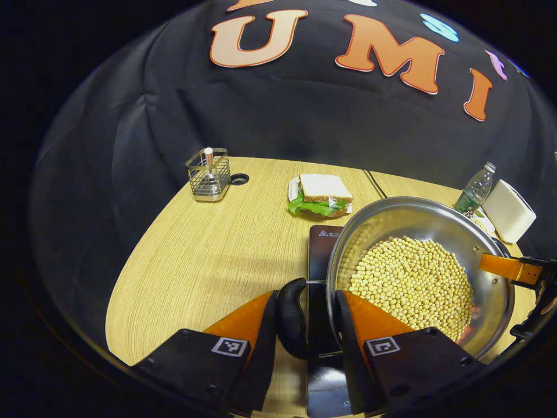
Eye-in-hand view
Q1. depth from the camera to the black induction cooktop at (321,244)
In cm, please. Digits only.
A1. 26.4

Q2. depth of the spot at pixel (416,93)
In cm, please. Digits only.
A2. 34.3

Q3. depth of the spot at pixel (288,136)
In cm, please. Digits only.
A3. 57.5

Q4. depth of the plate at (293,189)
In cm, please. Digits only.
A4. 44.0

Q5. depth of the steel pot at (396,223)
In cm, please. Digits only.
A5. 21.4

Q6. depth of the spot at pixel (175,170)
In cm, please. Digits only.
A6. 62.9

